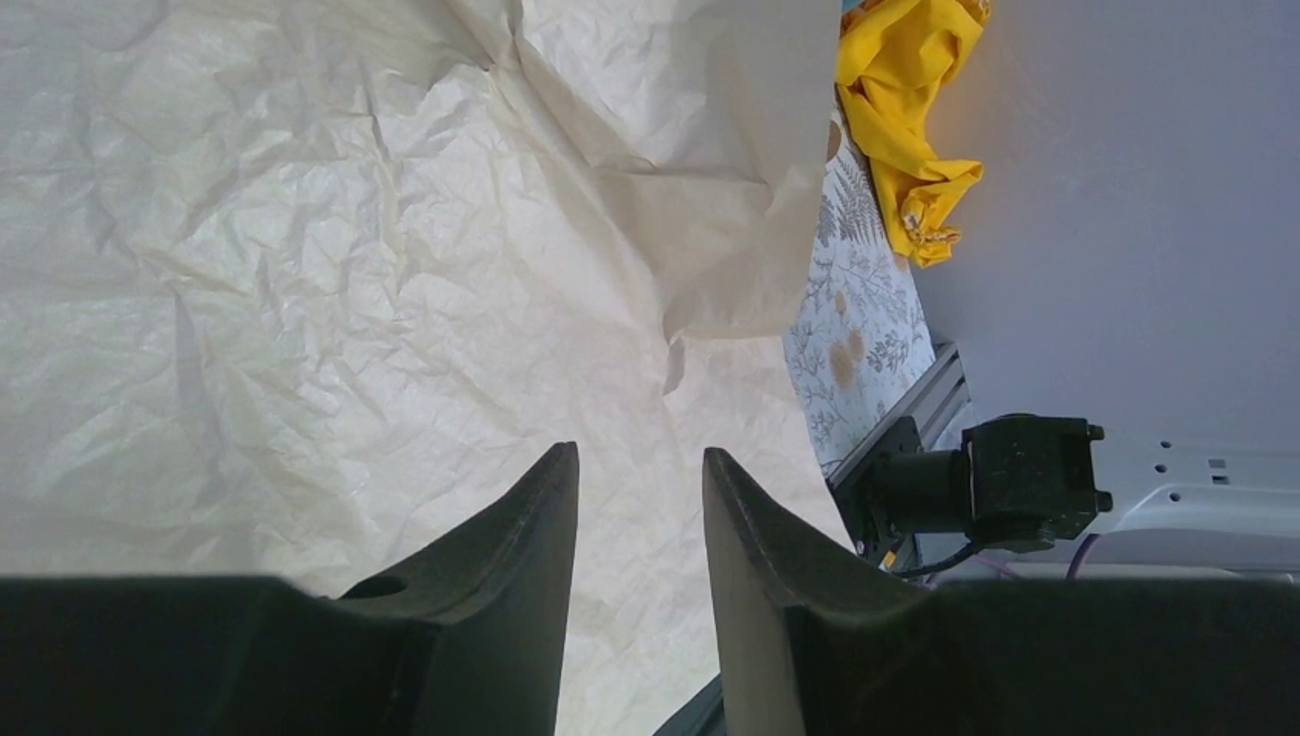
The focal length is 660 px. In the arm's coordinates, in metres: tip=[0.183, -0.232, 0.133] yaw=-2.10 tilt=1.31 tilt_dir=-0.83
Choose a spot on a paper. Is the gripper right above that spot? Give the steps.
Paper: at (408, 230)
Spot straight below the gripper: (384, 500)
Error right in the image: about -0.007 m (measured parallel to the ground, though from here the point appears right of the landing spot)
Error up in the image: about 0.100 m
Image right, in the arm's axes = (cos(yaw), sin(yaw)) = (cos(-2.10), sin(-2.10)) = (-0.505, -0.863)
Image up, in the arm's axes = (-sin(yaw), cos(yaw)) = (0.863, -0.505)
Move = error right * image right + error up * image up = -0.007 * (-0.505, -0.863) + 0.100 * (0.863, -0.505) = (0.090, -0.044) m
Goal = tip + move = (0.183, -0.232) + (0.090, -0.044) = (0.273, -0.276) m
Length of the move = sqrt(0.090^2 + (-0.044)^2) = 0.100 m
Lined up (within 0.02 m)? 0.100 >= 0.02, so no
